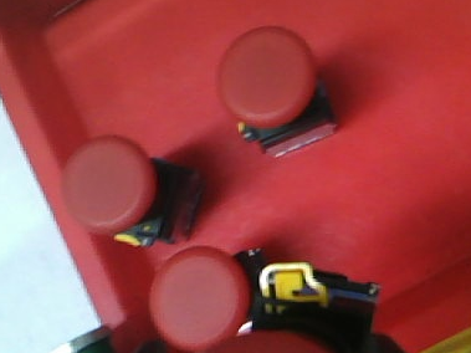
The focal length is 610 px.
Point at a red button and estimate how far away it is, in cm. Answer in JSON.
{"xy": [267, 71], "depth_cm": 23.1}
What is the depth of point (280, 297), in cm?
11.5
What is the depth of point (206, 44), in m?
0.317
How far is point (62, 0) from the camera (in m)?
0.323
